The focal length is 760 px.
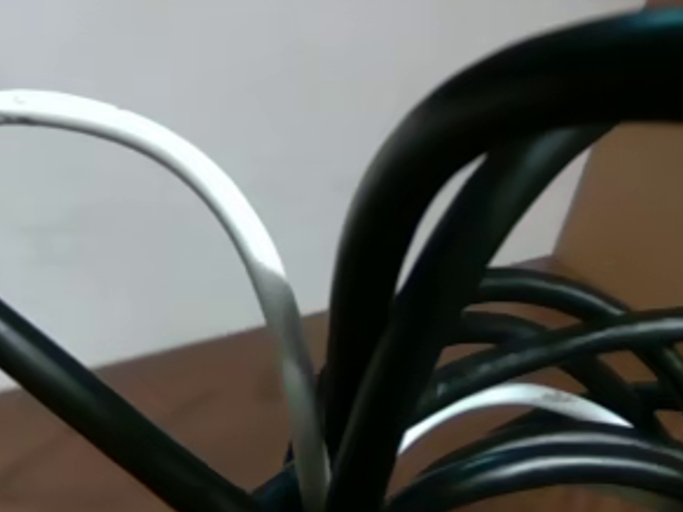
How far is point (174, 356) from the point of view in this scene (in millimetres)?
693

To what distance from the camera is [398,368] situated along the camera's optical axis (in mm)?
79

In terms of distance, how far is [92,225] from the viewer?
23.08 inches

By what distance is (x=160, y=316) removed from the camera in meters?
0.675

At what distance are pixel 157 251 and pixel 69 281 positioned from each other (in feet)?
0.257

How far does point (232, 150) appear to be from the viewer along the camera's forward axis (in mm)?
642

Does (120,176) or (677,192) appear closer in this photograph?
(120,176)

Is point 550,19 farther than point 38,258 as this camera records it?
Yes

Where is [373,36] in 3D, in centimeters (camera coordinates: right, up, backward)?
(2.7, 19.2, -68.5)

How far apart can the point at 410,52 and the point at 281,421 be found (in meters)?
0.359

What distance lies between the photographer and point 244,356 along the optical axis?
0.718 metres

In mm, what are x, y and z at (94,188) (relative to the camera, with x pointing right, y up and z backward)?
(-186, 50, -573)

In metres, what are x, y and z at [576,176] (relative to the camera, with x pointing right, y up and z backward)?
(0.317, 0.106, -1.043)

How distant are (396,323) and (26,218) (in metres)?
0.527

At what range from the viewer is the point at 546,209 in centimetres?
103.1

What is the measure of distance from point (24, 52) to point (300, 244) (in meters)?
0.325

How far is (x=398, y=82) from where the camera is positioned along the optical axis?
733mm

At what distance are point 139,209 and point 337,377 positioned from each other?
54.7 cm

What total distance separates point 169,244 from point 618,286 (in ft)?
2.112

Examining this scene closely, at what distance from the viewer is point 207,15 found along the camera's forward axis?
568 millimetres

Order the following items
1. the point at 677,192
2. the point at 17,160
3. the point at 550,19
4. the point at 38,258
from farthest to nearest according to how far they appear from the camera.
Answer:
the point at 677,192 > the point at 550,19 > the point at 38,258 > the point at 17,160

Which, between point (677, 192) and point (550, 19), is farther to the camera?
point (677, 192)

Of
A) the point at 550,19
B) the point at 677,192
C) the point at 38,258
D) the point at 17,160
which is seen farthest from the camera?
the point at 677,192
